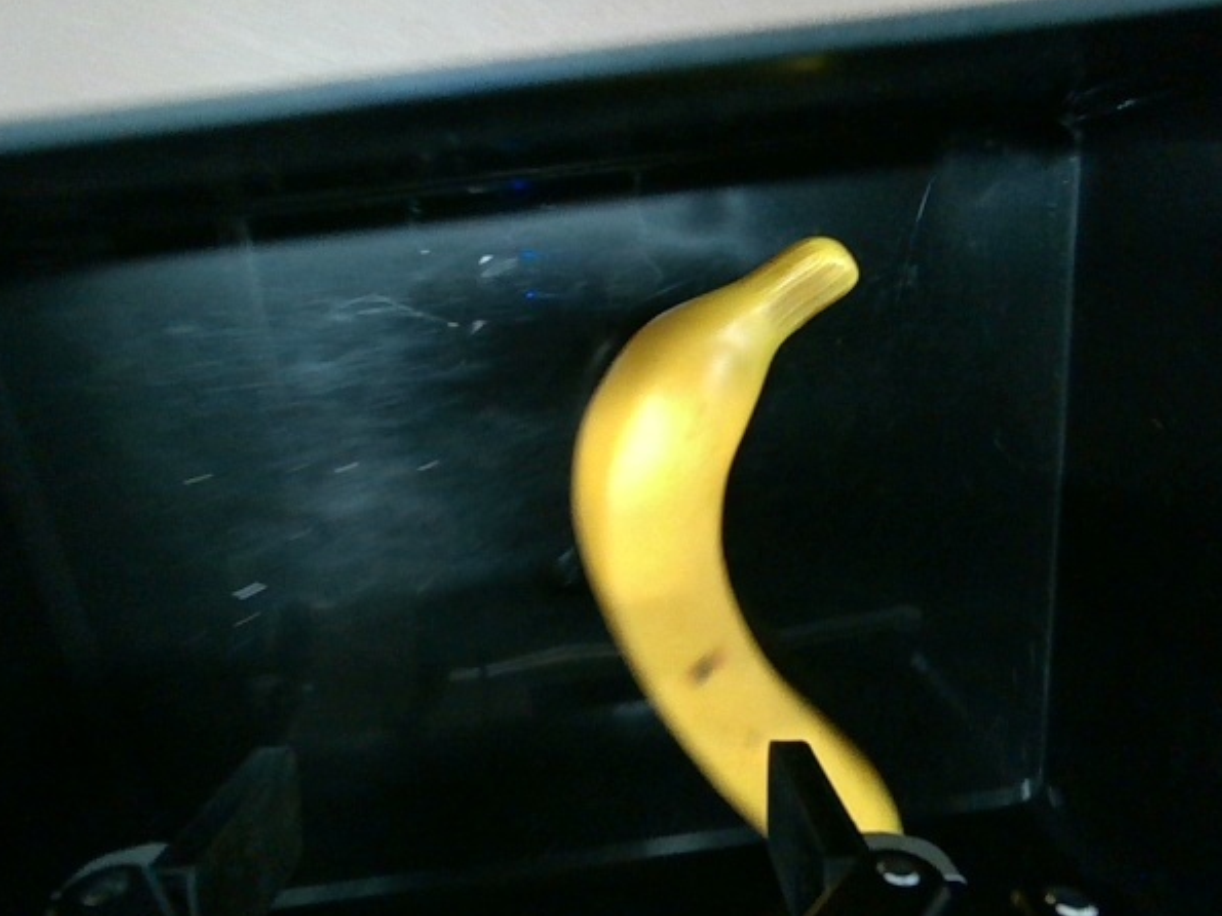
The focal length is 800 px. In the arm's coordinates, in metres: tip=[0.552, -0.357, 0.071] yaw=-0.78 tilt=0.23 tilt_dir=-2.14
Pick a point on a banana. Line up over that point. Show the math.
Banana: at (670, 409)
Where the gripper would land: (539, 585)
Gap right in the image ≈ 0.034 m
Gap up in the image ≈ 0.062 m
Image right, in the arm's axes = (cos(yaw), sin(yaw)) = (cos(-0.78), sin(-0.78)) = (0.711, -0.703)
Image up, in the arm's axes = (-sin(yaw), cos(yaw)) = (0.703, 0.711)
Move = gap right * image right + gap up * image up = 0.034 * (0.711, -0.703) + 0.062 * (0.703, 0.711) = (0.068, 0.020) m
Target = tip + move = (0.552, -0.357) + (0.068, 0.020) = (0.620, -0.337) m
Length of the move = sqrt(0.068^2 + 0.020^2) = 0.071 m
Lined up already (within 0.02 m)? 0.071 >= 0.02, so no
